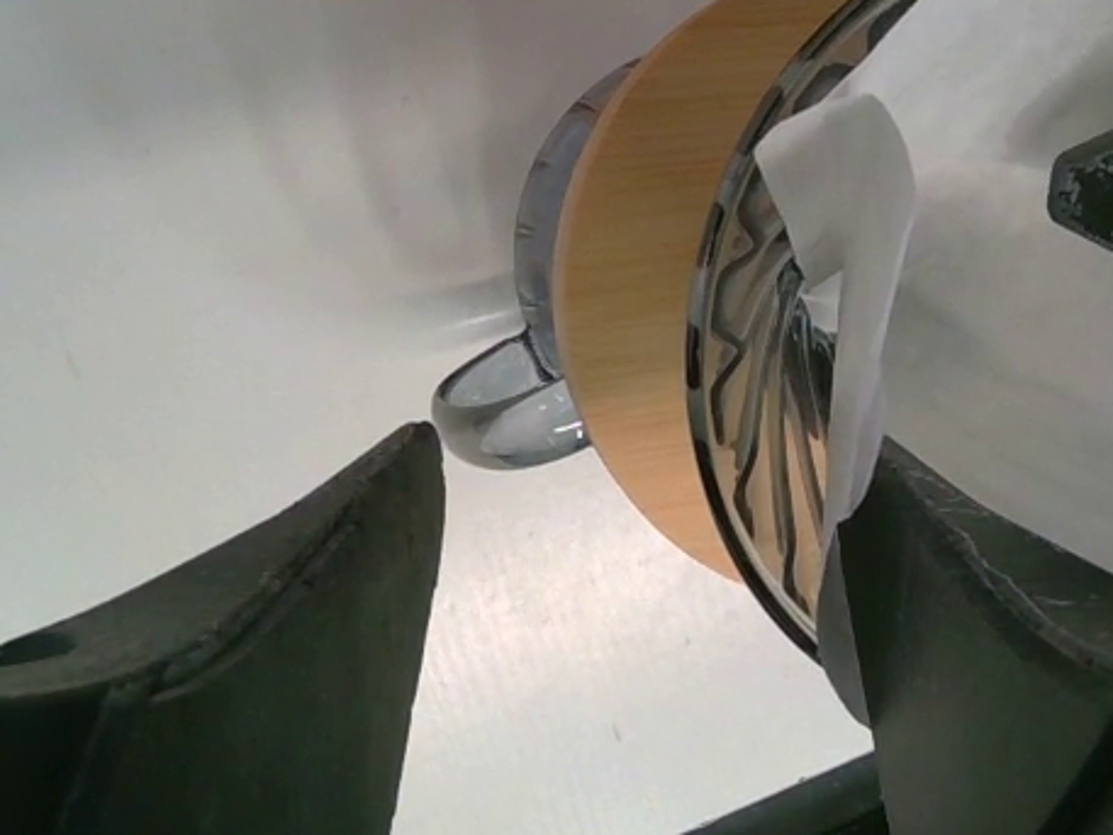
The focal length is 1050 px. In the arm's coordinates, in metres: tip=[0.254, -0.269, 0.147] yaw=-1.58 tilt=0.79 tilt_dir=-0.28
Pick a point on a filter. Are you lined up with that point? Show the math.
Filter: at (1072, 344)
Spot straight below the gripper: (585, 395)
Gap right in the picture ≈ 0.062 m
Gap up in the picture ≈ 0.014 m
Picture right, in the arm's axes = (cos(yaw), sin(yaw)) = (cos(-1.58), sin(-1.58)) = (-0.009, -1.000)
Picture up, in the arm's axes = (-sin(yaw), cos(yaw)) = (1.000, -0.009)
Move = gap right · picture right + gap up · picture up = 0.062 · (-0.009, -1.000) + 0.014 · (1.000, -0.009) = (0.013, -0.062) m
New position = tip + move = (0.254, -0.269) + (0.013, -0.062) = (0.267, -0.331) m
Length of the move = √(0.013² + (-0.062)²) = 0.063 m
Lined up (within 0.02 m)? 0.063 ≥ 0.02, so no
